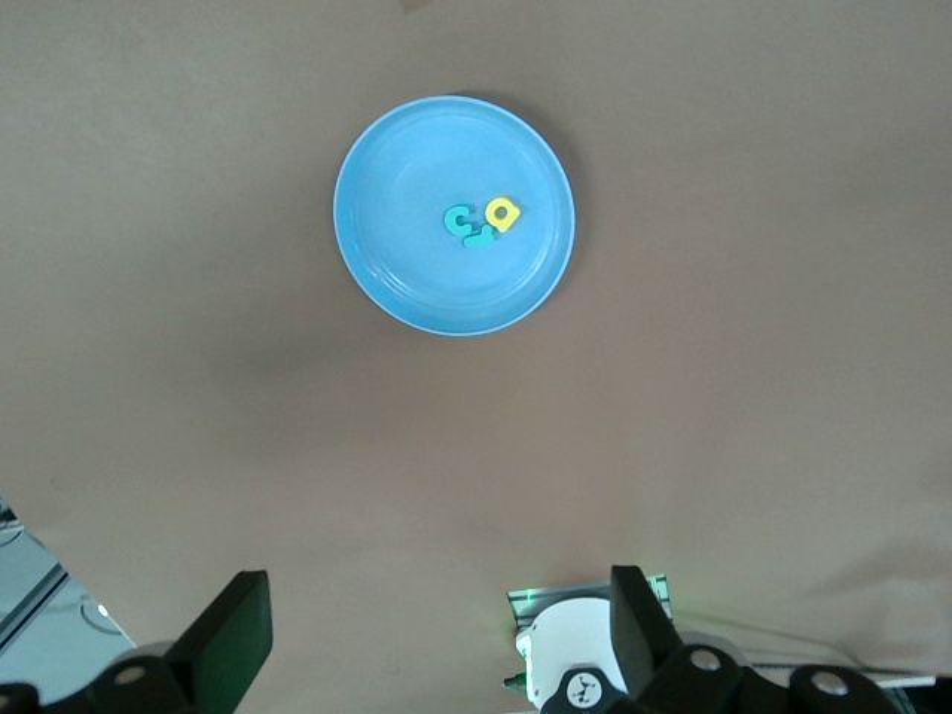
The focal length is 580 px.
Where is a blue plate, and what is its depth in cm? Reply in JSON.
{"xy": [435, 259], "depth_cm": 50.1}
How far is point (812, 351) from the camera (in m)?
0.52
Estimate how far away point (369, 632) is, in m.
0.77
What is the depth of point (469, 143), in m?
0.45
